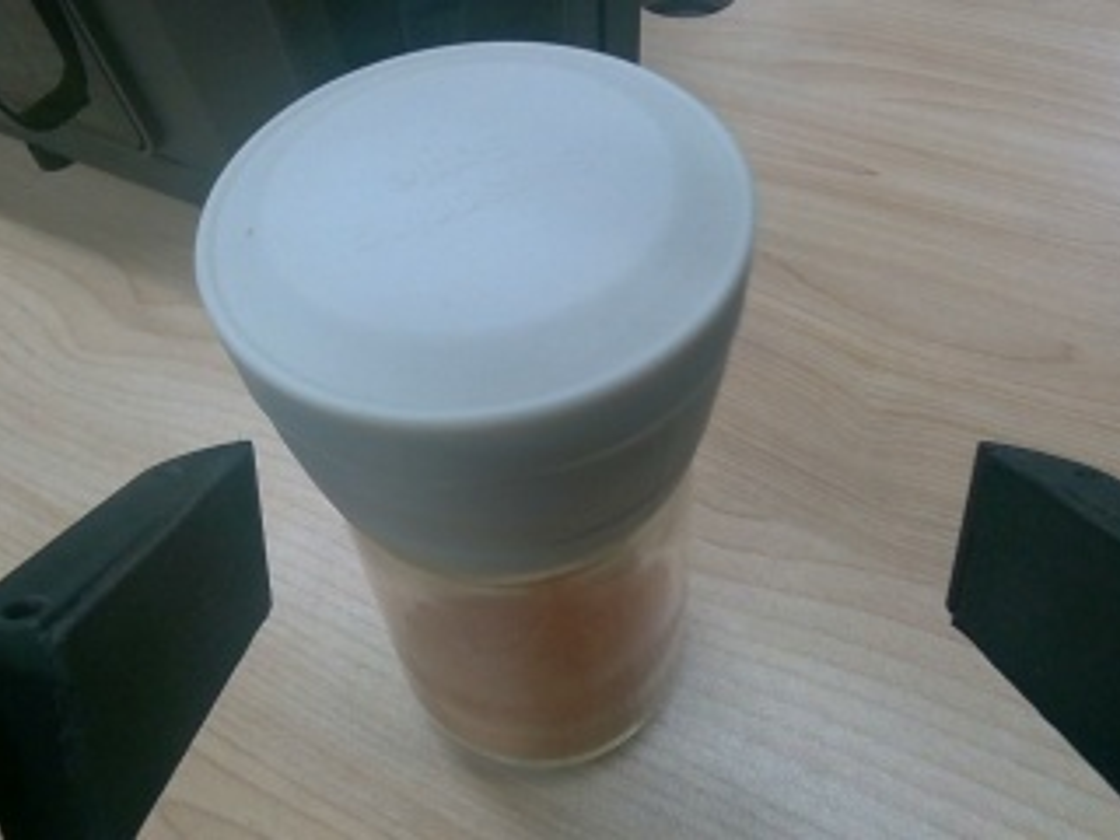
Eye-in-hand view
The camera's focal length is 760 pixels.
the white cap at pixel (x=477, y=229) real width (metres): 0.05
